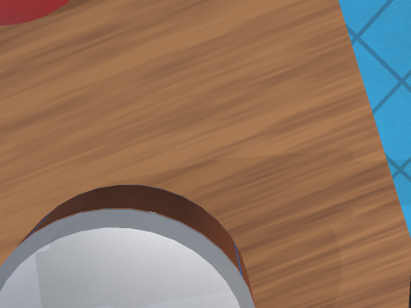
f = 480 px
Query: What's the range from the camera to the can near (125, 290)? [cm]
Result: 14 centimetres.
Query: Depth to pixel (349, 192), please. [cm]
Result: 17 centimetres.
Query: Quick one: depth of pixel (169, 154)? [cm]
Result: 17 centimetres.
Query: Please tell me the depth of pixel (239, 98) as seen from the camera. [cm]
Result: 16 centimetres.
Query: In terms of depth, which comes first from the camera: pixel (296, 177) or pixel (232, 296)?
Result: Pixel (232, 296).
